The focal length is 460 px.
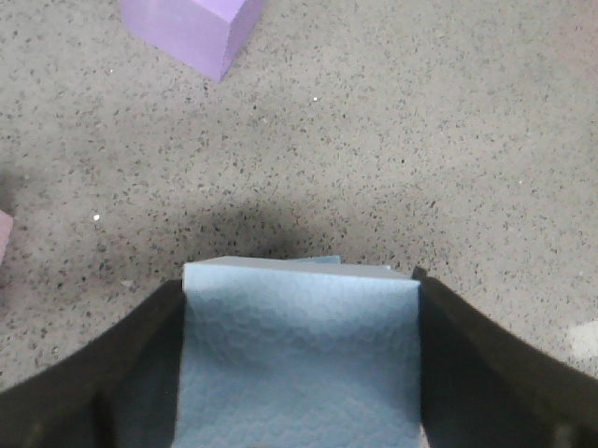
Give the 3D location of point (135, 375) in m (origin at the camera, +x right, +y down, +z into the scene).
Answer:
(-0.028, 0.029, 0.078)

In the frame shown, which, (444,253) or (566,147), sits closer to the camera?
(444,253)

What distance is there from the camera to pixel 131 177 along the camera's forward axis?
240 mm

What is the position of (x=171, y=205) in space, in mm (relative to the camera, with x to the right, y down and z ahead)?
(-68, 1, 242)

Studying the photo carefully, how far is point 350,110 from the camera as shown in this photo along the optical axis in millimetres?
284

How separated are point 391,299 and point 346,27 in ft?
0.76

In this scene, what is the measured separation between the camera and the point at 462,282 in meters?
0.28

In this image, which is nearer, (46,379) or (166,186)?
(46,379)

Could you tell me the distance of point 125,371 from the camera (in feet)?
0.25

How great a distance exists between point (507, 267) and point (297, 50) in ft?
0.62

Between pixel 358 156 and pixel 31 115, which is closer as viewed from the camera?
pixel 31 115

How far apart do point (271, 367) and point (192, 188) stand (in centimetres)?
15.8

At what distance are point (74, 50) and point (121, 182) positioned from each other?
7.6 cm

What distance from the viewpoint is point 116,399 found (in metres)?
0.07

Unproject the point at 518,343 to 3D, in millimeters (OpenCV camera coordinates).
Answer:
(39, 25, 84)

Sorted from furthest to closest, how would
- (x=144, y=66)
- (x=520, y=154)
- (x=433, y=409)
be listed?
(x=520, y=154) → (x=144, y=66) → (x=433, y=409)

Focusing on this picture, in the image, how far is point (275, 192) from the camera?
25.9 centimetres

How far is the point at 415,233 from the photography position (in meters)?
0.28

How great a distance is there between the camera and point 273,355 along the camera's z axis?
0.346 ft

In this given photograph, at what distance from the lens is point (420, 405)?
4.18 inches

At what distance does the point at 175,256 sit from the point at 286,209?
0.214 feet

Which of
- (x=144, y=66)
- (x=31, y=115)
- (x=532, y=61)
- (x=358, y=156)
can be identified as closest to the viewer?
(x=31, y=115)

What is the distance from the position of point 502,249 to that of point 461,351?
225 millimetres
